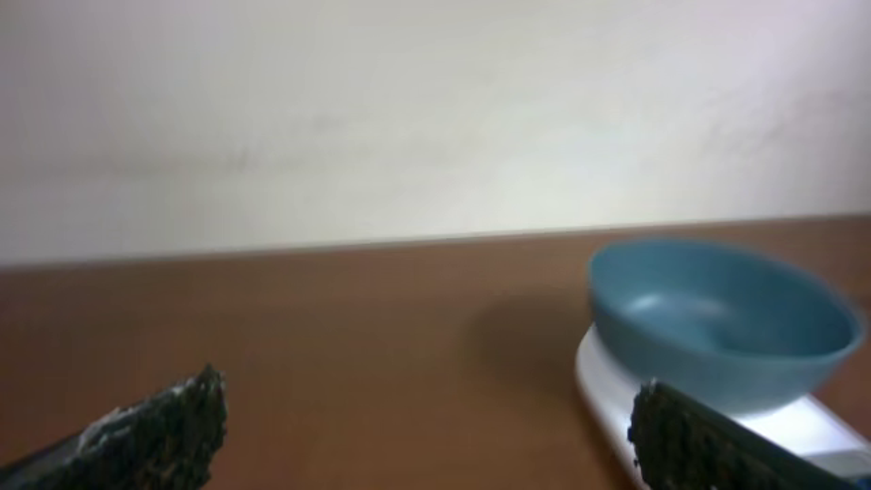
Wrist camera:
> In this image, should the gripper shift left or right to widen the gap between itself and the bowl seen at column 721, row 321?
left
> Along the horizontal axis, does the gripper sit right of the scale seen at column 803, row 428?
no
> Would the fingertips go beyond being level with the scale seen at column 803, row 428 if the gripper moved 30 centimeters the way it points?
yes
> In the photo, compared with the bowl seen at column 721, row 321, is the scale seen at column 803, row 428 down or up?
down
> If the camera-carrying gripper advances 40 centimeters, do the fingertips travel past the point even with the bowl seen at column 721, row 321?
yes
